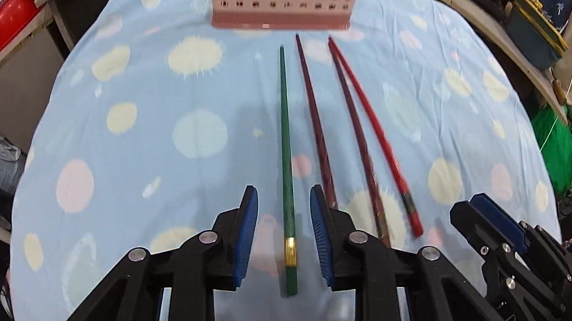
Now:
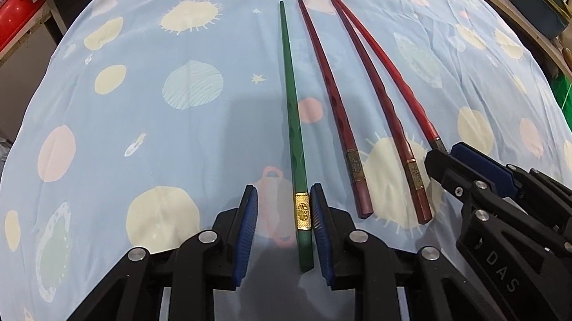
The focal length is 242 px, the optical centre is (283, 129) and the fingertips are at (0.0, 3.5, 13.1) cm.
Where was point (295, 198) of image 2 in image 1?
[285, 242]
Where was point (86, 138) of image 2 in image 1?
[103, 176]
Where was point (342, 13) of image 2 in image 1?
[337, 61]
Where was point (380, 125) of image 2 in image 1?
[358, 179]
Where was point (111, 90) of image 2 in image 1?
[124, 130]
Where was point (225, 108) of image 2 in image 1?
[229, 160]
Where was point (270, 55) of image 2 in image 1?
[269, 108]
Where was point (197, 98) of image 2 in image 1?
[204, 148]
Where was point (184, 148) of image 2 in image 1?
[195, 195]
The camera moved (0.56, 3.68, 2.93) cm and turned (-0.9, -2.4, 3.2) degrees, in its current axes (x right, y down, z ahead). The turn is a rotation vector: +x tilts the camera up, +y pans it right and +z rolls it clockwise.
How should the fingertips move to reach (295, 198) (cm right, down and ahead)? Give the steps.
In image 1: (285, 242)
Lens distortion: too large to triangulate
Depth: about 12.1 cm
Right of the camera: about 0.6 cm
Down from the camera: about 3.6 cm
Offset = (right, down, depth) - fingertips = (0.6, 3.6, 12.1) - (0.0, 3.5, 13.1) = (0.6, 0.1, -1.0) cm
Would the fingertips close on that exact spot? yes
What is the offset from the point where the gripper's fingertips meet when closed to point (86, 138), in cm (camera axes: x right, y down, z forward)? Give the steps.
In image 1: (103, 176)
Lens distortion: too large to triangulate
Depth: about 13.3 cm
Right of the camera: about -14.3 cm
Down from the camera: about 0.7 cm
Offset = (right, down, depth) - fingertips = (-14.3, 0.7, 13.3) - (0.0, 3.5, 13.1) = (-14.3, -2.8, 0.2) cm
Would the fingertips close on that exact spot? no
